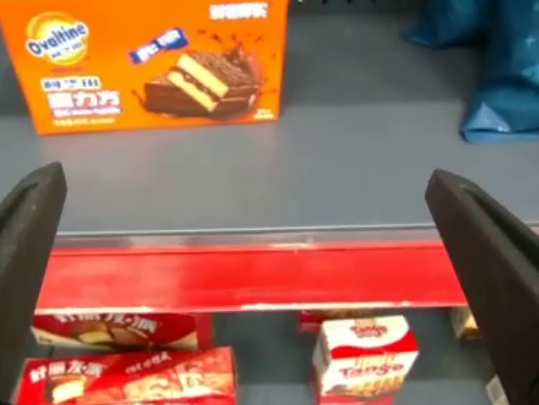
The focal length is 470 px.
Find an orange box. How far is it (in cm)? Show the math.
Pixel: (146, 45)
Edges: (9, 54), (283, 41)
Size in the image = √((283 - 9)² + (54 - 41)²) = 274 px
Physical size ≈ 16.7 cm
Depth = focal length · physical size / size in the image = 470 · 16.7 / 274 = 28.6 cm
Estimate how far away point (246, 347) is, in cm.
62.0
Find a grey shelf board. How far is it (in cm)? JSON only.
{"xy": [320, 171], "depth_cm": 29.2}
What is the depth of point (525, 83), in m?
0.290
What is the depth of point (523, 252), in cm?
9.3
